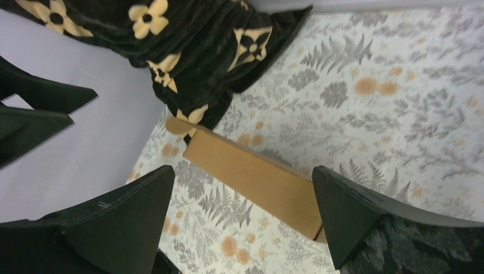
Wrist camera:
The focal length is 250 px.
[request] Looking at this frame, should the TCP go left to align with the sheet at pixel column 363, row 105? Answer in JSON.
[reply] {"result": false}
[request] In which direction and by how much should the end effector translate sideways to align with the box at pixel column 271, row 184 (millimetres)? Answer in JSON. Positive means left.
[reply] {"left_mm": -35}
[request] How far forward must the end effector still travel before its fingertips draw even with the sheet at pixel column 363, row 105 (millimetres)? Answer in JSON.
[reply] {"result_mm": 270}
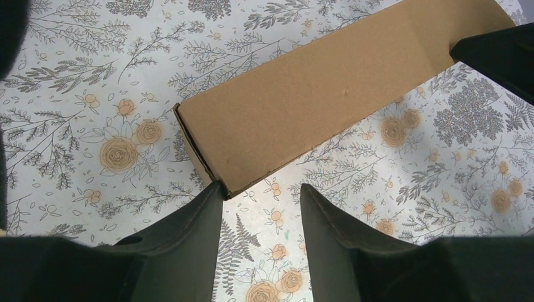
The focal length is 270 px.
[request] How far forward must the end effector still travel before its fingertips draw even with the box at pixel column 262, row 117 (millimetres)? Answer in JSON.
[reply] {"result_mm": 35}
